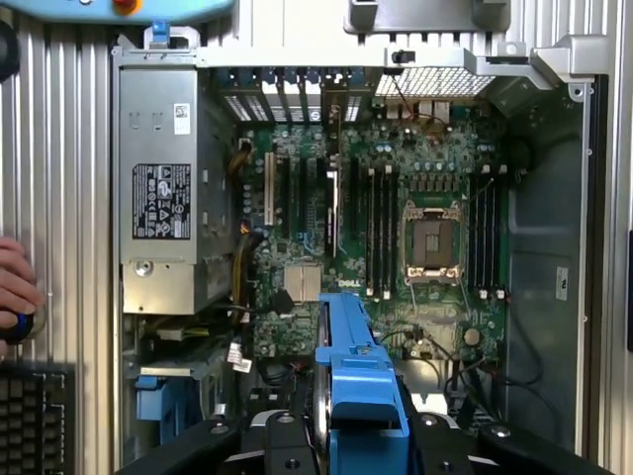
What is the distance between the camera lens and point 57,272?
50.8 cm

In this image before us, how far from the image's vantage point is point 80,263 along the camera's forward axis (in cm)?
51.0

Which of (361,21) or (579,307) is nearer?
(579,307)

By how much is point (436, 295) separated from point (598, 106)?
253mm

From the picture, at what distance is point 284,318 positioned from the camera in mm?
480

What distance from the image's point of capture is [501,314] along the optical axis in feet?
1.55

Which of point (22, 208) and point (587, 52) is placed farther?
point (22, 208)

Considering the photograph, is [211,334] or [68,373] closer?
[211,334]

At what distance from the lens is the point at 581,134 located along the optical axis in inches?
12.69

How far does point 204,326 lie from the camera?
41.8cm

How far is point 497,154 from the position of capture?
1.530 feet

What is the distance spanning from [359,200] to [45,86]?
43.6 cm

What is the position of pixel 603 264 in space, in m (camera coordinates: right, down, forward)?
(0.239, 0.019, 0.319)

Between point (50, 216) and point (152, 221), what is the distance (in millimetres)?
277

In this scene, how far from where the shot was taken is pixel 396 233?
47.1cm

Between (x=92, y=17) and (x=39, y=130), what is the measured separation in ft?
0.53

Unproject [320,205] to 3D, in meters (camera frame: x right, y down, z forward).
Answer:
(0.006, -0.045, 0.477)
